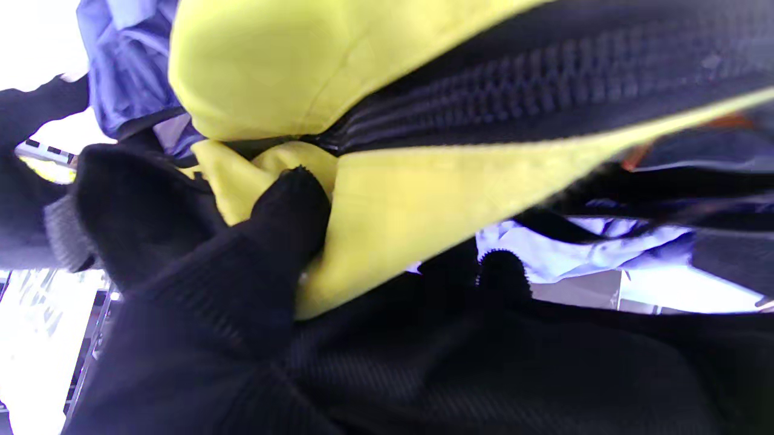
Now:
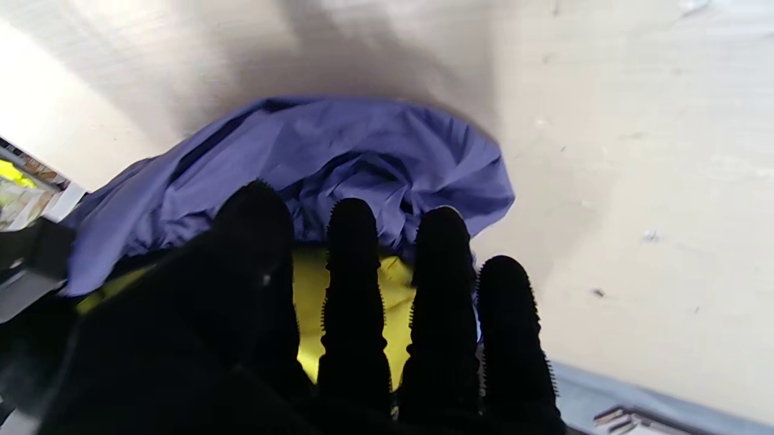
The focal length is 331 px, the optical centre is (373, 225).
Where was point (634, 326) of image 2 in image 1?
out of view
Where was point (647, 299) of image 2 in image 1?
out of view
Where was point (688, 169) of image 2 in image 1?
out of view
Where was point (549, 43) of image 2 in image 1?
out of view
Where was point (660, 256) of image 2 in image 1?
out of view
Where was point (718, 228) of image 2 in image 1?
out of view
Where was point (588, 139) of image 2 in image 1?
out of view
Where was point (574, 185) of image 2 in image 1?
out of view
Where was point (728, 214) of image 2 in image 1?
out of view
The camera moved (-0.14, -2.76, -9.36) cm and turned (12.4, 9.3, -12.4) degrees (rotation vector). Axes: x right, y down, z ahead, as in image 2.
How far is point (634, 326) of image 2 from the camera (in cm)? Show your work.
Same point in image 1: out of view, so can't triangulate
Estimated depth ~ 29.1 cm
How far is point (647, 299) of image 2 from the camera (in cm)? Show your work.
Same point in image 1: out of view, so can't triangulate
Estimated depth ~ 24.8 cm
